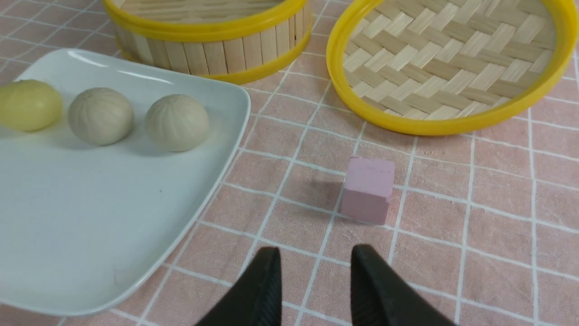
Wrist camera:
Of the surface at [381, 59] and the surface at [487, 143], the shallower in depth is the surface at [487, 143].
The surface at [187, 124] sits 0.336 meters from the camera.
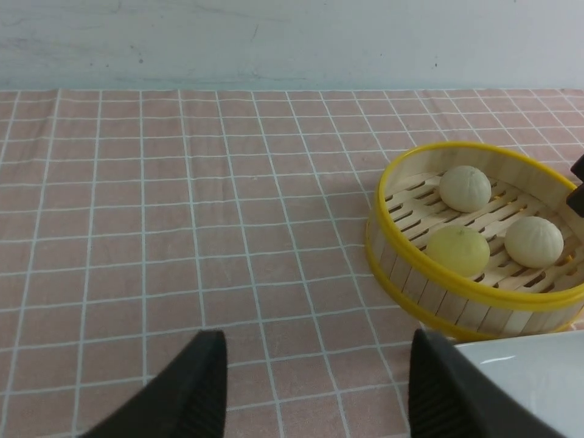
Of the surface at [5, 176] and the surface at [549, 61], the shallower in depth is the surface at [5, 176].
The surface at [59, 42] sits 0.681 meters from the camera.
